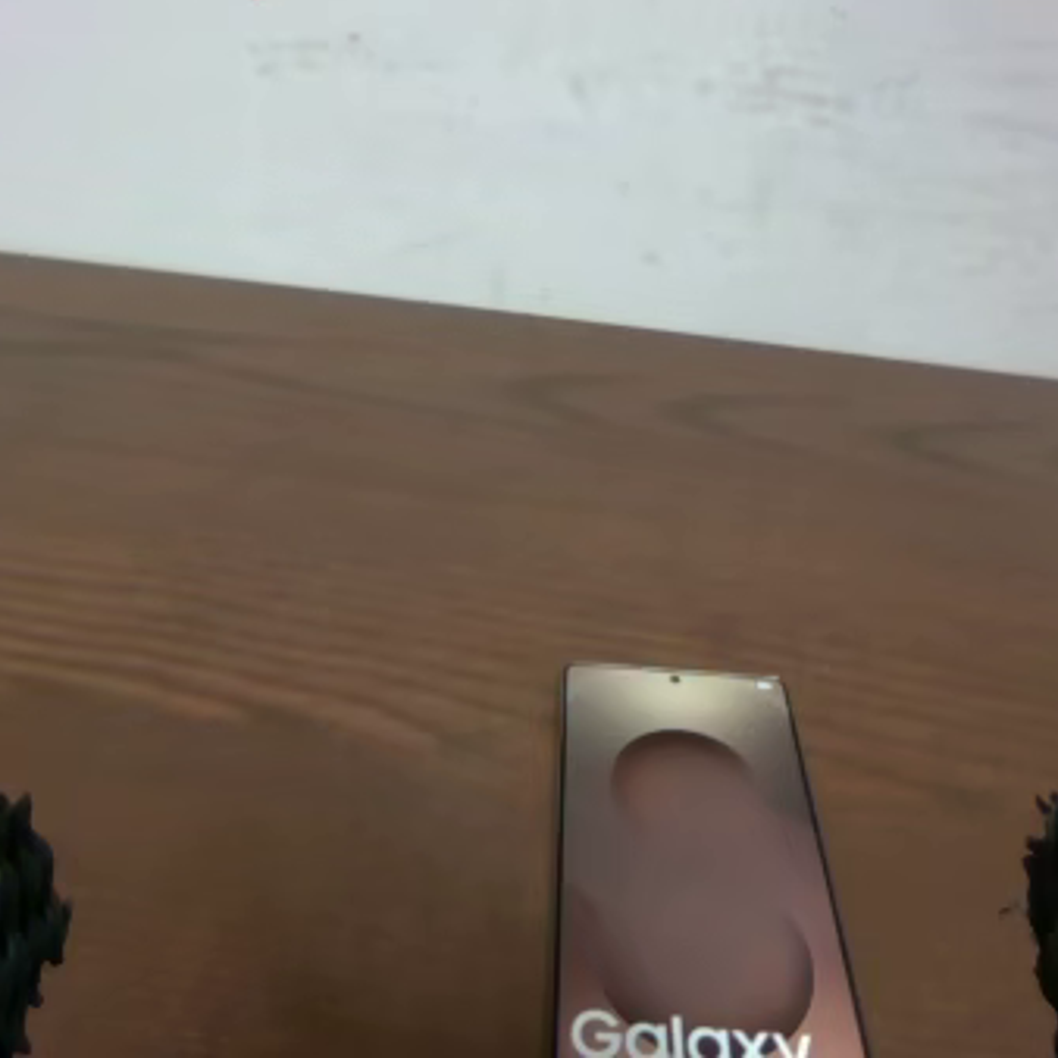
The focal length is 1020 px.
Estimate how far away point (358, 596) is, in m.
0.38
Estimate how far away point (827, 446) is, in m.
0.51
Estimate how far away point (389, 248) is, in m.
0.61
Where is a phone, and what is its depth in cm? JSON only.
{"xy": [699, 928], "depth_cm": 26.4}
